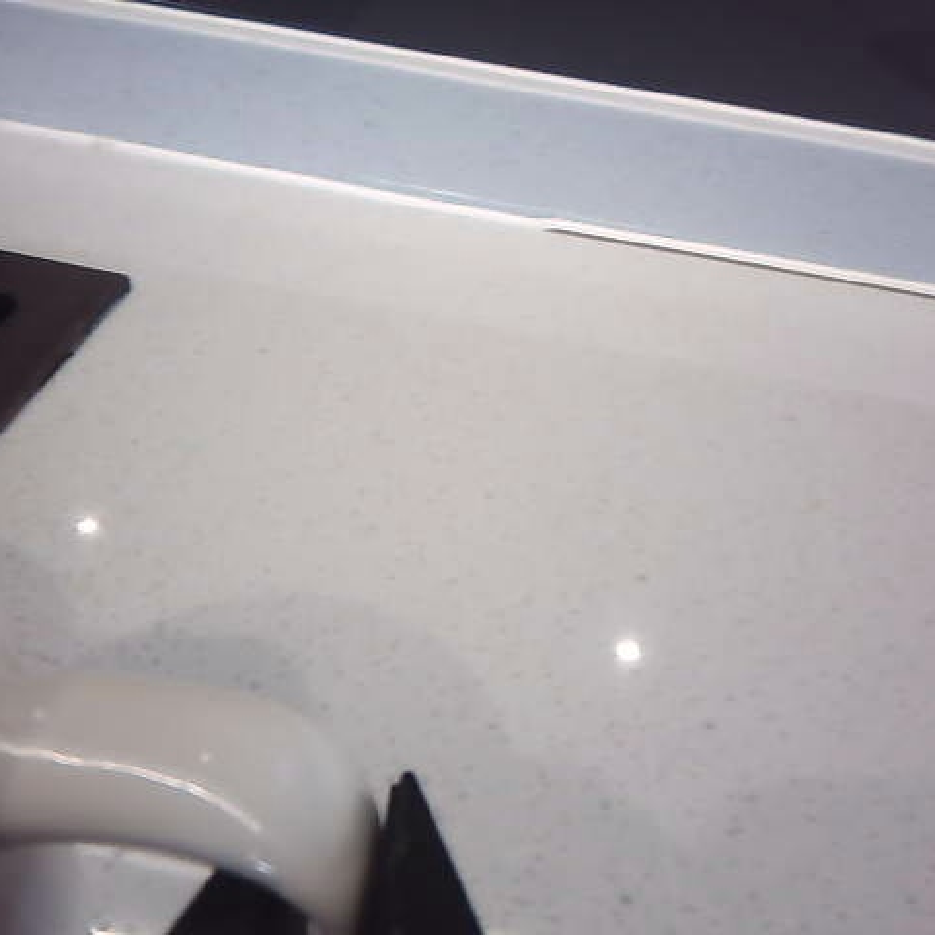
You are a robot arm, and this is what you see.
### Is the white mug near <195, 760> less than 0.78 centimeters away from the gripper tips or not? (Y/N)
N

